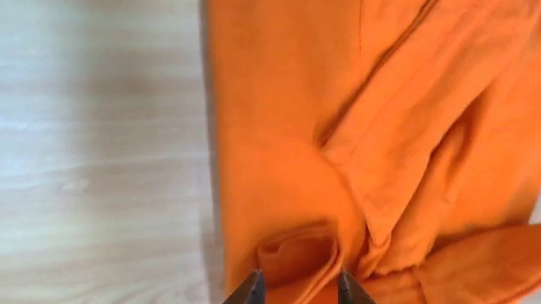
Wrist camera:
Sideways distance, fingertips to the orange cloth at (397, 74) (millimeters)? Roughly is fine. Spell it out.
Right by forty-one millimetres
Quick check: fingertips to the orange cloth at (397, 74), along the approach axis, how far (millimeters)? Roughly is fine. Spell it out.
Ninety-three millimetres
